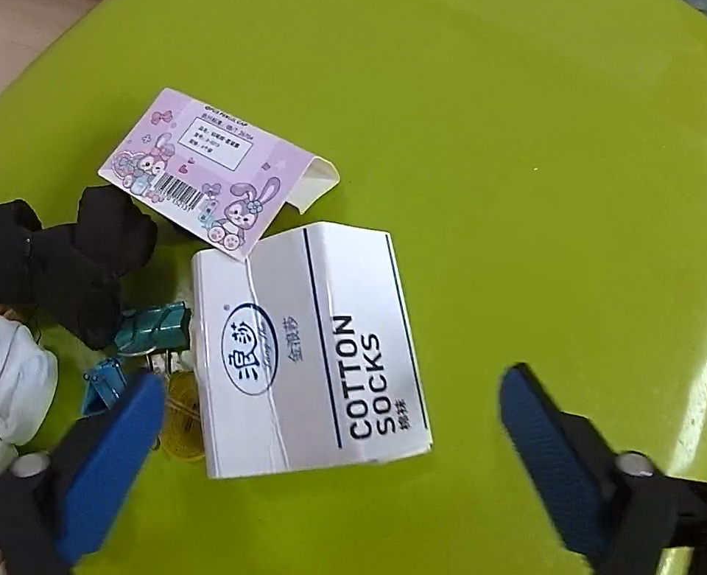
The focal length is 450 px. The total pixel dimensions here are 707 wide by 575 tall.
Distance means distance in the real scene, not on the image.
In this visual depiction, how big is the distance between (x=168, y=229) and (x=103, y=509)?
0.114 metres

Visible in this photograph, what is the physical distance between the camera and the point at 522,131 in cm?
19.9

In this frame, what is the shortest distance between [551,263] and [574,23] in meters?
0.189

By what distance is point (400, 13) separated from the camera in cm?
22.0

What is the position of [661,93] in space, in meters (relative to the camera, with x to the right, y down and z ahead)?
(0.208, -0.123, 0.230)

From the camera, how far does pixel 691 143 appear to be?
219 mm

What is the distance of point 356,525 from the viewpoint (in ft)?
0.444

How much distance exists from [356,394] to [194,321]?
0.049m

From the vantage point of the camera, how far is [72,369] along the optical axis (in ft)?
0.456

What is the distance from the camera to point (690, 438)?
0.518 ft

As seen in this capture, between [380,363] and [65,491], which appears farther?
[380,363]

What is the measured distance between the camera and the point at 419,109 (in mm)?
195

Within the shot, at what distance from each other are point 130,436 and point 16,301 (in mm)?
84

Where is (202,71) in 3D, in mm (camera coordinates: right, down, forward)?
(-72, -103, 192)

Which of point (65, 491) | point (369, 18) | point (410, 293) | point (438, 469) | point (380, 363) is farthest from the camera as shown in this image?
point (369, 18)

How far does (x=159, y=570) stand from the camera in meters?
0.121

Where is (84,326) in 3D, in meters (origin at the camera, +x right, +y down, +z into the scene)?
(-0.081, 0.013, 0.120)

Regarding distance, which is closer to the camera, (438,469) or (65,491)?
(65,491)

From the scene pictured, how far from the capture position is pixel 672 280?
0.599 ft

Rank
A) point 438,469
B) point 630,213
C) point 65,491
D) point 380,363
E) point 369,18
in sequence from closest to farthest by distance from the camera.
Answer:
point 65,491
point 380,363
point 438,469
point 630,213
point 369,18

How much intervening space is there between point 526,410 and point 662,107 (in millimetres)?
248

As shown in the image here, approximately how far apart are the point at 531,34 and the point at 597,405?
0.210 m

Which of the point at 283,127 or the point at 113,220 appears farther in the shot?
the point at 283,127
